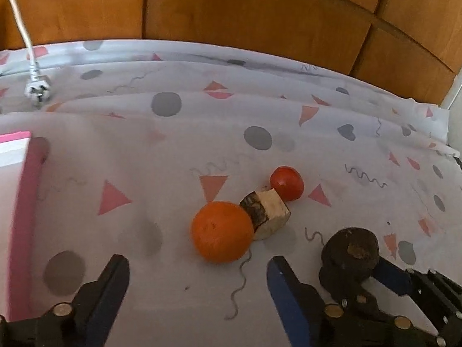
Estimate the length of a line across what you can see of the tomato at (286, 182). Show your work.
Actual size: about 3.2 cm
Edges: (274, 169), (300, 197)
Size in pixels = sqrt((300 - 274)^2 + (197 - 169)^2) = 38 px
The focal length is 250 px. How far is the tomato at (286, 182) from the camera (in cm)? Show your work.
Distance = focal length * actual size / size in pixels = 250 * 3.2 / 38 = 21.1 cm
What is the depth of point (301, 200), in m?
0.215
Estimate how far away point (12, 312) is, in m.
0.093
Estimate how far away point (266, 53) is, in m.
0.369
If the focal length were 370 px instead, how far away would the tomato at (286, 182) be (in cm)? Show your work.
Distance = focal length * actual size / size in pixels = 370 * 3.2 / 38 = 31.2 cm
